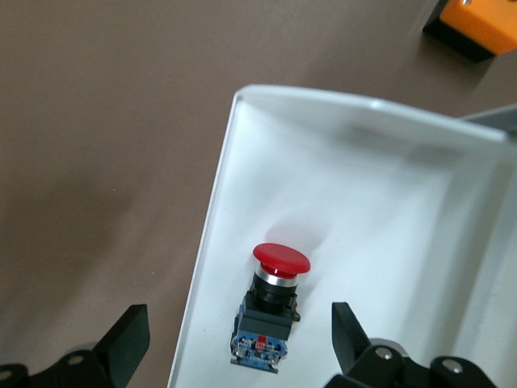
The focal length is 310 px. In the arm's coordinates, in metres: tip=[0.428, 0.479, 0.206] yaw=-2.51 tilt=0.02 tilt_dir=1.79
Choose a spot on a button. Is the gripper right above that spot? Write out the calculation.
Button: pixel (271, 307)
Going straight down, the gripper lands at: (245, 266)
Error right in the picture ≈ 0.018 m
Error up in the picture ≈ -0.022 m
Picture right, in the arm's axes = (cos(yaw), sin(yaw)) = (cos(-2.51), sin(-2.51)) = (-0.807, -0.590)
Picture up, in the arm's axes = (-sin(yaw), cos(yaw)) = (0.590, -0.807)
Move = error right · picture right + error up · picture up = 0.018 · (-0.807, -0.590) + (-0.022) · (0.590, -0.807) = (-0.028, 0.007) m
Target = tip + move = (0.428, 0.479) + (-0.028, 0.007) = (0.400, 0.486) m
Length of the move = √((-0.028)² + 0.007²) = 0.029 m
Lined up (within 0.02 m)? 0.029 ≥ 0.02, so no
